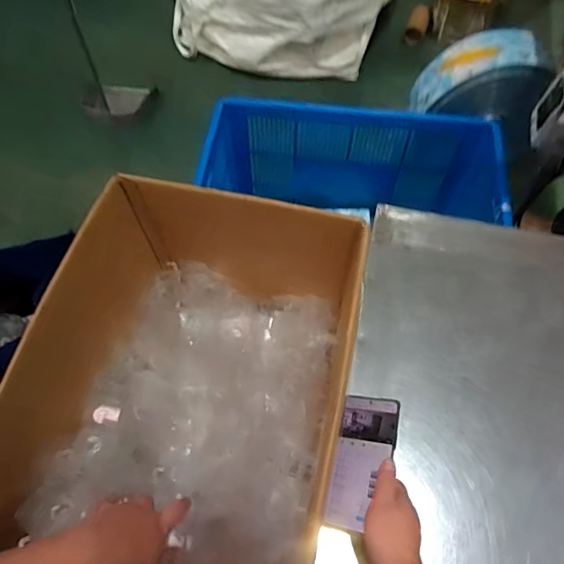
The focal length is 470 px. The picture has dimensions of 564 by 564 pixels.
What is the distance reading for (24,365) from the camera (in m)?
0.553

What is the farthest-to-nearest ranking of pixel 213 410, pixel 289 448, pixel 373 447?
pixel 213 410 → pixel 289 448 → pixel 373 447

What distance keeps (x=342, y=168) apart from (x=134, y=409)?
1.066 metres

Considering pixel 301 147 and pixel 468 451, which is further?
pixel 301 147

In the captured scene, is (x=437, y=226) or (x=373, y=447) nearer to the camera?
(x=373, y=447)

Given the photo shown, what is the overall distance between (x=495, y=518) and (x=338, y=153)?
3.815 feet

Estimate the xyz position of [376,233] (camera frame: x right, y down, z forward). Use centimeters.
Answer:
(15.4, -7.8, 76.5)

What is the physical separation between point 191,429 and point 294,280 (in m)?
0.309

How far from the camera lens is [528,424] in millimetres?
608

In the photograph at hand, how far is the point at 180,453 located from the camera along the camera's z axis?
0.710 m

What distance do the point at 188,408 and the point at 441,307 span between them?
0.436 meters

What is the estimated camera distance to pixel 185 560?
54.3 cm

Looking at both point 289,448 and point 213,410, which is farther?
point 213,410

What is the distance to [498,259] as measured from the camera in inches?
29.09

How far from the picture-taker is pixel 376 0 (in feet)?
6.410

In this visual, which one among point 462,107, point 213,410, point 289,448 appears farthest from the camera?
point 462,107

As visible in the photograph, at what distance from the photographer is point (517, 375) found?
62.6 cm

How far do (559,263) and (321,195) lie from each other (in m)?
0.970

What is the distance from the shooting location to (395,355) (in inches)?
25.33

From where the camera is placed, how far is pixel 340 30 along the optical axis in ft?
6.491

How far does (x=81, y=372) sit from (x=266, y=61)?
1797mm

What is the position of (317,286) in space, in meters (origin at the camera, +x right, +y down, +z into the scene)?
(0.063, 0.009, 0.836)

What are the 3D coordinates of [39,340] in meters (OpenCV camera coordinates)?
(-0.302, 0.074, 0.572)
